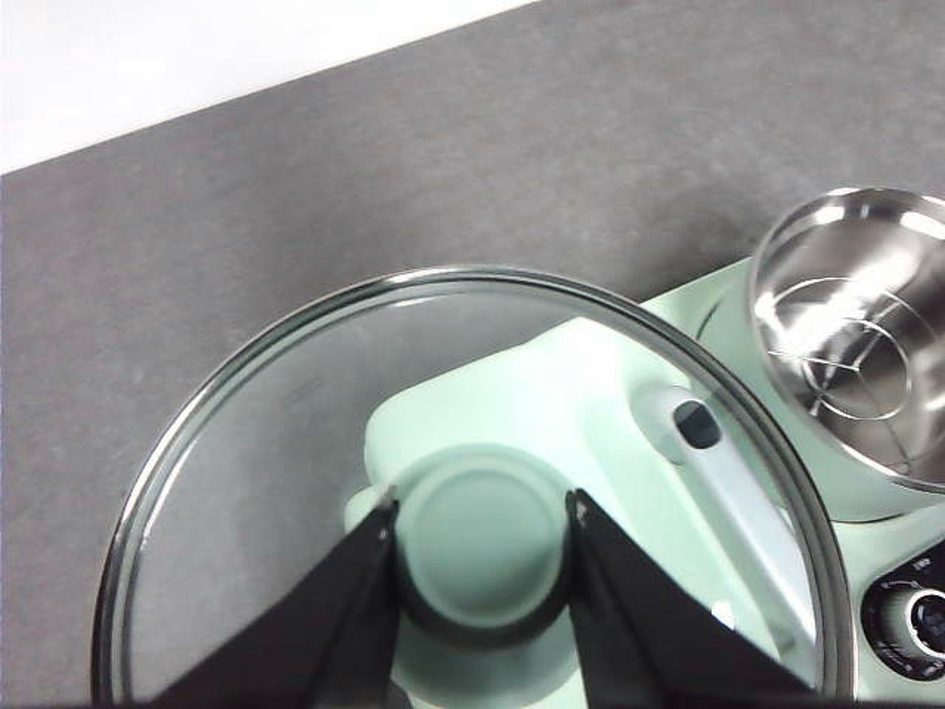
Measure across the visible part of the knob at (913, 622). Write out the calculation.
Actual size ~ 3.3 cm
Opposite edges: (913, 588), (913, 659)
Size in the image = 659 - 588 = 71 px
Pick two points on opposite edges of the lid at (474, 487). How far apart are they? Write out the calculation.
Actual size ~ 15.5 cm
Opposite edges: (133, 487), (812, 487)
Size in the image = 812 - 133 = 679 px
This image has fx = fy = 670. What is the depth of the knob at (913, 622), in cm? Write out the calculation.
Distance from the camera = focal length * actual size / size in the image = 670 * 3.3 / 71 = 31.1 cm
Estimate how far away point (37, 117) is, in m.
0.470
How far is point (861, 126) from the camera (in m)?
0.548
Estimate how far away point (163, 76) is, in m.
0.490
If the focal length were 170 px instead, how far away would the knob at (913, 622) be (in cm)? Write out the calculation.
Distance from the camera = focal length * actual size / size in the image = 170 * 3.3 / 71 = 7.9 cm
